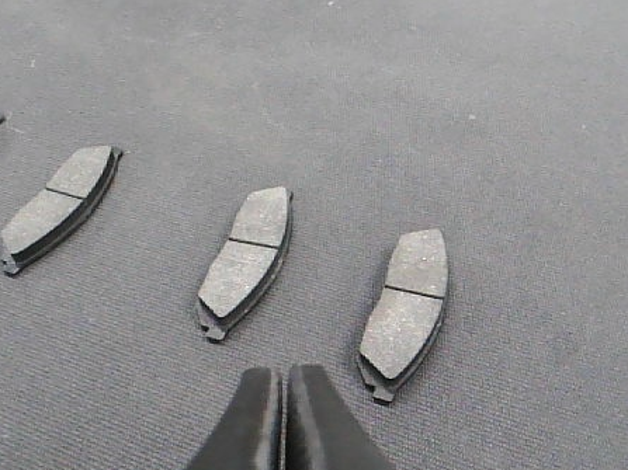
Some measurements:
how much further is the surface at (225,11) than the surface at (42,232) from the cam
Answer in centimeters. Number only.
17.7
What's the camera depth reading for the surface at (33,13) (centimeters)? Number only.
60.7
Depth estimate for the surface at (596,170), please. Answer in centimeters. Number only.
44.7
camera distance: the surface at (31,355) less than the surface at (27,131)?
yes
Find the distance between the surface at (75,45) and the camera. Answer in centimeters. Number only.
57.0
